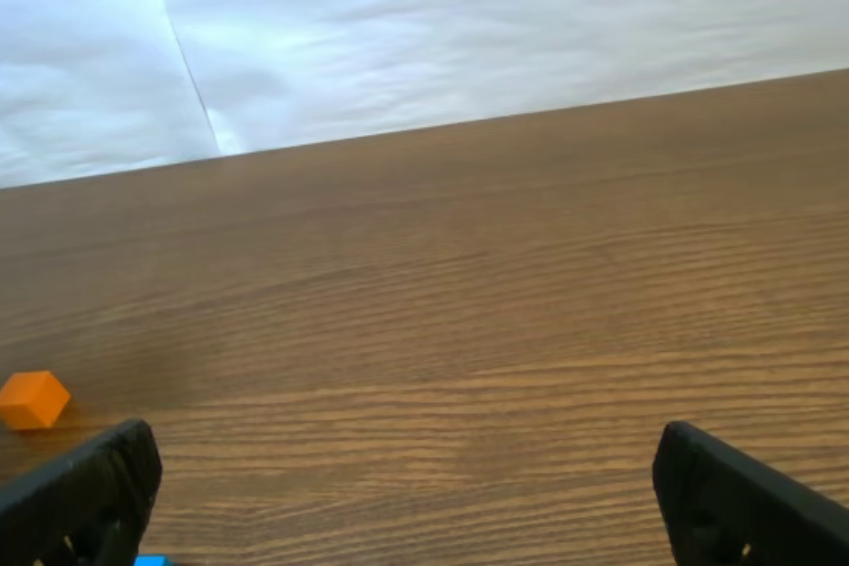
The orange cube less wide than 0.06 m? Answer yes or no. Yes.
